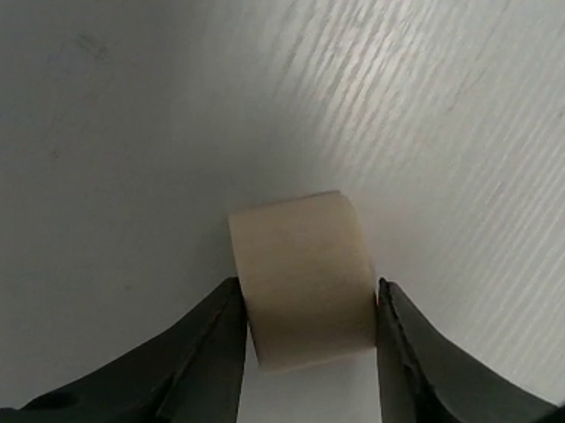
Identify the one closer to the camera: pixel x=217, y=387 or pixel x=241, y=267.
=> Pixel x=217, y=387
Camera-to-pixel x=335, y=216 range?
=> 135 millimeters
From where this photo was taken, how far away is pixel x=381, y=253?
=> 155 millimeters
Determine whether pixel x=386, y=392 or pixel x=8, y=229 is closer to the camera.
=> Pixel x=386, y=392
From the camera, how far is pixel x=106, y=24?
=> 134 millimeters
